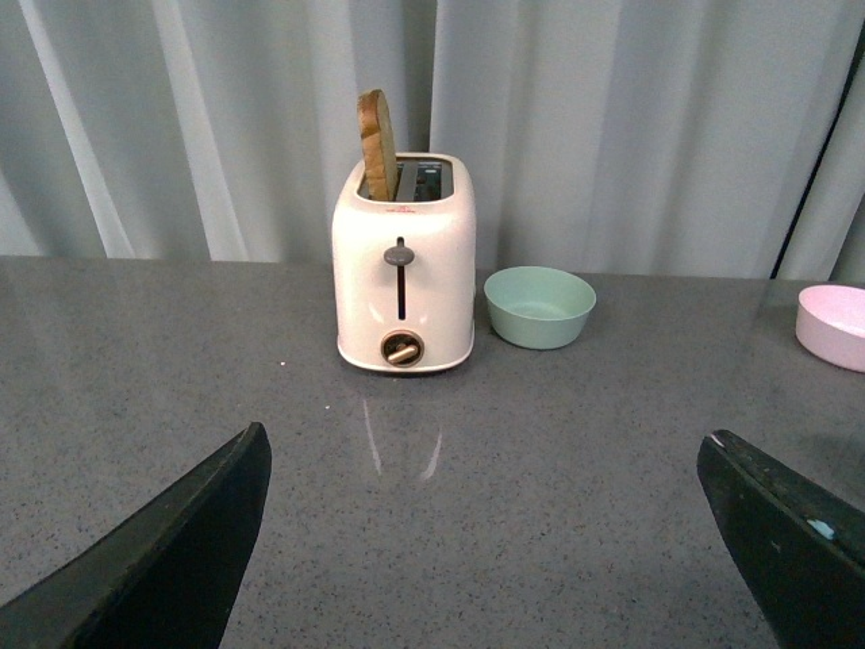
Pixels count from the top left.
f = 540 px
straight-line distance the toaster at (403, 253) to the brown slice at (376, 134): 12.6 cm
distance from camera to the brown slice: 47.8 cm
the toaster width (real): 12.4 cm
